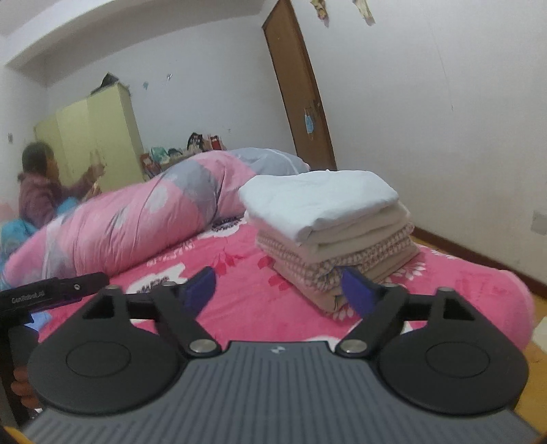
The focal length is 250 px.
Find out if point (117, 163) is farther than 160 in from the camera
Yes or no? no
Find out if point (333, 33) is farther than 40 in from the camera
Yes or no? yes
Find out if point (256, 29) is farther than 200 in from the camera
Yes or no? no
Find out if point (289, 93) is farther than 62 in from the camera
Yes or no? yes
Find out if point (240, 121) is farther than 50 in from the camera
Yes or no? yes
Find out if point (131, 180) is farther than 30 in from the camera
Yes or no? yes
